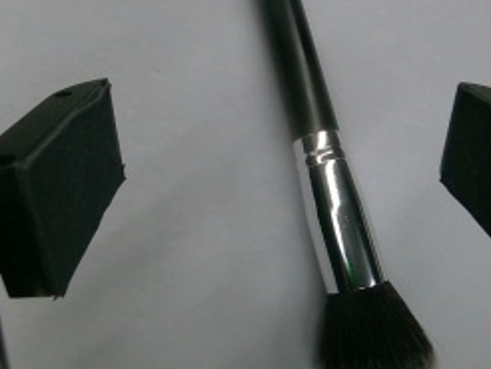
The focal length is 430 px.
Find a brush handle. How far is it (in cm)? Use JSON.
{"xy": [312, 118], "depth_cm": 14.9}
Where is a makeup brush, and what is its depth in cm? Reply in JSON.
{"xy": [376, 352], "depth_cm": 13.0}
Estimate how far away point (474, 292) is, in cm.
15.6
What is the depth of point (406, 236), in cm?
15.8
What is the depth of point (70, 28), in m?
0.160
